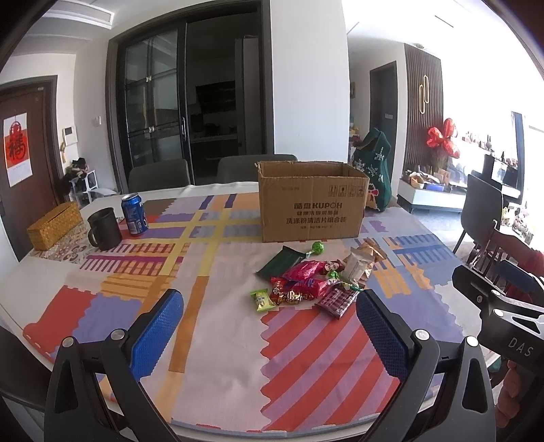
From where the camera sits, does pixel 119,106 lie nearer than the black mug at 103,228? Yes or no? no
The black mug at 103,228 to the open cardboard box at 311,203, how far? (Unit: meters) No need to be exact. They're about 0.52m apart.
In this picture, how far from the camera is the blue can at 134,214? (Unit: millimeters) Maybe 476mm.
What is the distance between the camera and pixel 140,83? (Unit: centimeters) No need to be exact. The camera is 127cm from pixel 140,83.
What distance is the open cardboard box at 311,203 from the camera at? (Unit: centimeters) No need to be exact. 41cm, roughly.
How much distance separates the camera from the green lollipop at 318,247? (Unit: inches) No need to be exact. I'd estimate 16in.
